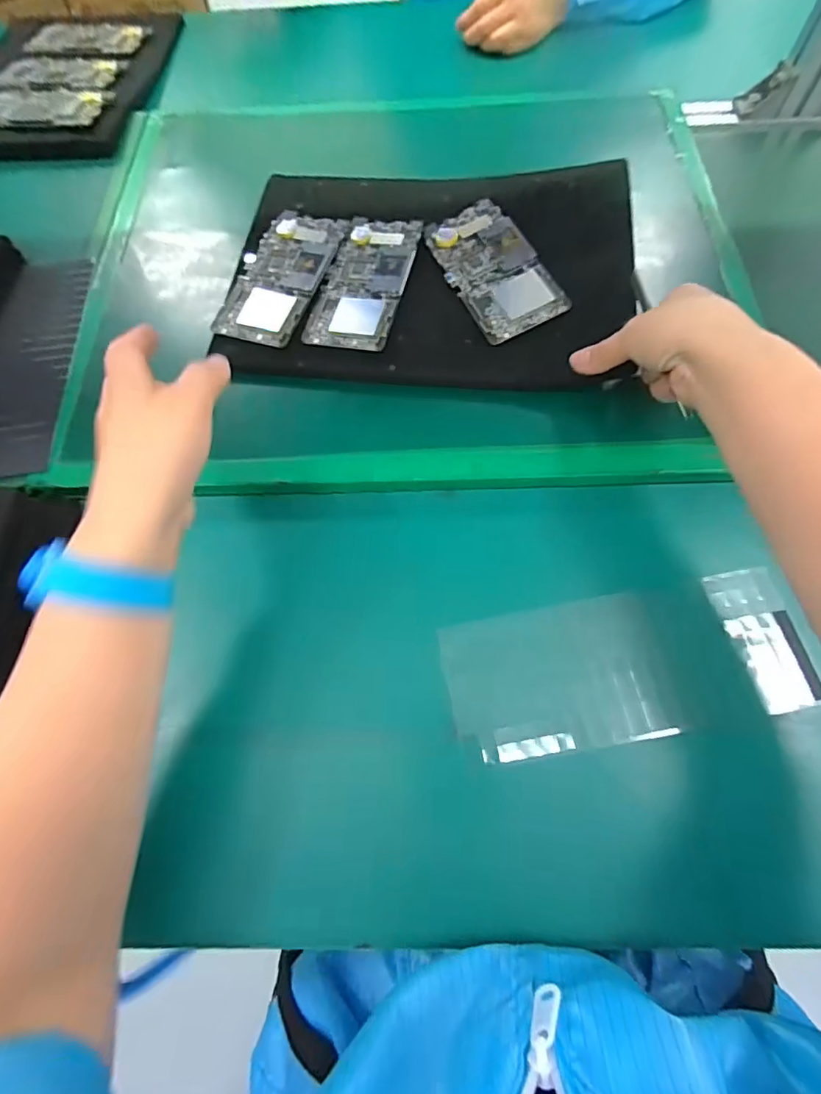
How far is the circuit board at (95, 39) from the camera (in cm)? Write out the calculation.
Opposite edges: (26, 41), (146, 40)
True span: about 14.7 cm
Span in pixels = sqrt((146 - 26)^2 + (41 - 40)^2) = 120 px
Focal length: about 500 px
Depth = focal length * true span / span in pixels = 500 * 14.7 / 120 = 61.2 cm
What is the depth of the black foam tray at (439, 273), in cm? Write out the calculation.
Opposite edges: (212, 322), (637, 300)
True span: about 37.1 cm
Span in pixels = sqrt((637 - 212)^2 + (322 - 300)^2) = 426 px
Depth = focal length * true span / span in pixels = 500 * 37.1 / 426 = 43.5 cm
